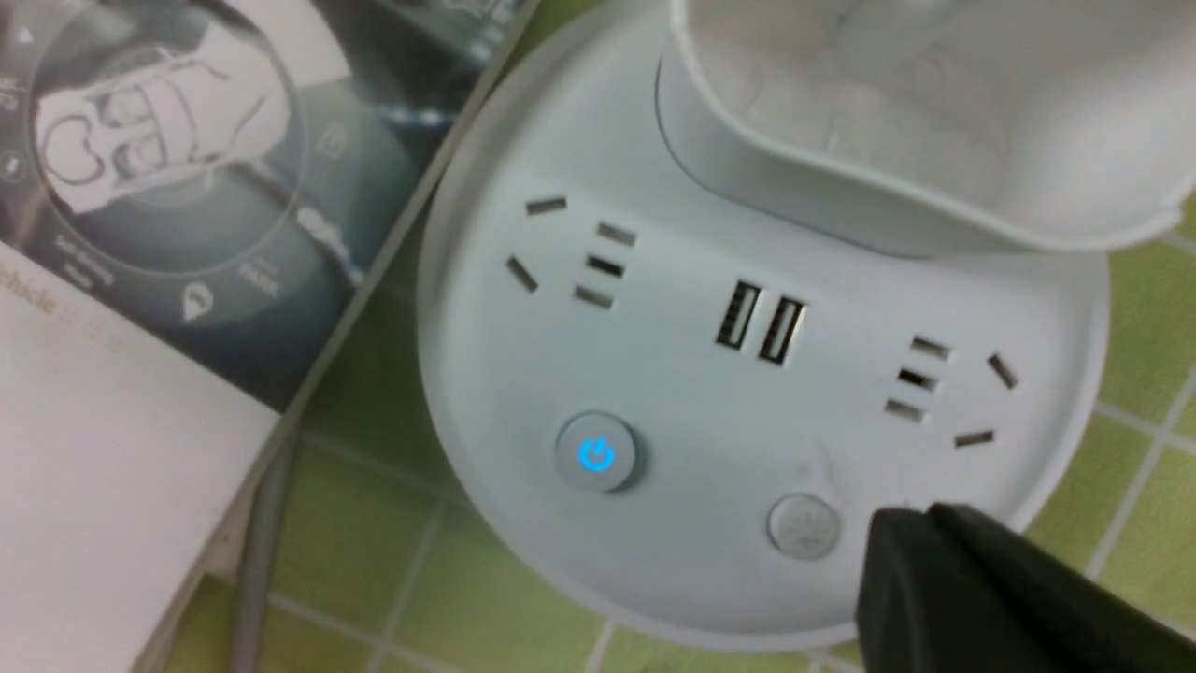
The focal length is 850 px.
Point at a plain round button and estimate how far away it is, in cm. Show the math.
Position in the image: (804, 527)
Opposite edges: (770, 512), (836, 542)
Size in the image = sqrt((836 - 770)^2 + (542 - 512)^2) = 72 px
Real size ≈ 1.6 cm
Depth = focal length * real size / size in the image = 850 * 1.6 / 72 = 18.9 cm
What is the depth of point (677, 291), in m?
0.182
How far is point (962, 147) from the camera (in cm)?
17.2
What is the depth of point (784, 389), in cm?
18.5
